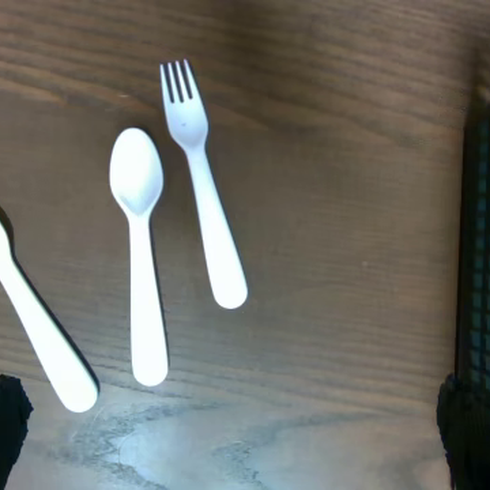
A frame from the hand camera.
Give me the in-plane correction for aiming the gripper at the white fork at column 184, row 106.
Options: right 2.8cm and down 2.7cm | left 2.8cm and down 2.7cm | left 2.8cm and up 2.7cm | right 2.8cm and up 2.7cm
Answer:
left 2.8cm and up 2.7cm
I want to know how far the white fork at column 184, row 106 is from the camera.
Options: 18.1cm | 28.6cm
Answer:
28.6cm
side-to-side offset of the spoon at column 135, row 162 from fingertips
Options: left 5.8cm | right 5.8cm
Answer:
left 5.8cm
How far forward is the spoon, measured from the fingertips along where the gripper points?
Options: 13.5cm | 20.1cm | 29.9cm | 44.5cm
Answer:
20.1cm
